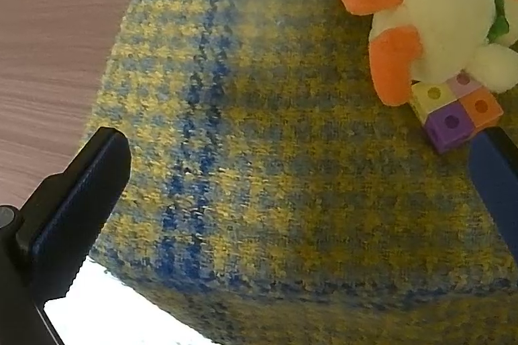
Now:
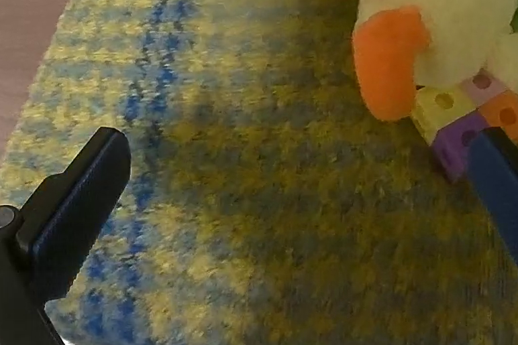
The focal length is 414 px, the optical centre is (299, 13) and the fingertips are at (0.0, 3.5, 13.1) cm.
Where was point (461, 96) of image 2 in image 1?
[447, 90]
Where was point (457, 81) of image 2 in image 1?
[444, 79]
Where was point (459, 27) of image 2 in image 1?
[445, 41]
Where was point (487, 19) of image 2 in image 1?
[466, 35]
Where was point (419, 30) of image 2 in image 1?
[414, 44]
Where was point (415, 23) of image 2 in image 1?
[412, 39]
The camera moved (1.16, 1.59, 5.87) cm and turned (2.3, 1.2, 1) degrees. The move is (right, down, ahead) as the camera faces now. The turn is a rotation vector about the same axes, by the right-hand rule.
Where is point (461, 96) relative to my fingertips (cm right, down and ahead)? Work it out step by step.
Same point in image 1: (447, 90)
Lens distortion: significant, but it mostly cancels in the depth
With the camera's turn undone = (447, 90) rotated by (-2.3, -1.2, -1) degrees = (440, 104)
Disparity in x = 440 − 461 = -21 px
Pixels from centre = 440 − 299 = 141 px
Depth = (focal length × move right − pixels from centre × move ahead) / disparity = (414 × 1.16 − 141 × 5.87) / (-21) = (480.24 − 827.67) / (-21) = -347.43 / (-21) = 16.5 cm
Right of the camera ≈ 7.0 cm
Down from the camera ≈ 3.6 cm
From the fingertips = (right, down, depth) − fingertips = (7.0, 3.6, 16.5) − (0.0, 3.5, 13.1) = (7.0, 0.1, 3.4) cm
If I closed now, would that point be between the fingertips? no
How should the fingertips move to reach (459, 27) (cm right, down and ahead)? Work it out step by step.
Same point in image 1: (445, 41)
Lens distortion: small
With the camera's turn undone = (445, 41) rotated by (-2.3, -1.2, -1) degrees = (436, 55)
Disparity in y = 55 − 27 = 28 px
Pixels from centre = 55 − 13 = 42 px
Depth = (focal length × move down − pixels from centre × move ahead) / disparity = (414 × 1.59 − 42 × 5.87) / 28 = (658.26 − 246.54) / 28 = 411.72 / 28 = 14.7 cm
Right of the camera ≈ 6.0 cm
Down from the camera ≈ 0.5 cm
From the fingertips = (right, down, depth) − fingertips = (6.0, 0.5, 14.7) − (0.0, 3.5, 13.1) = (6.0, -3.0, 1.6) cm
If I closed now, would that point be between the fingertips? no
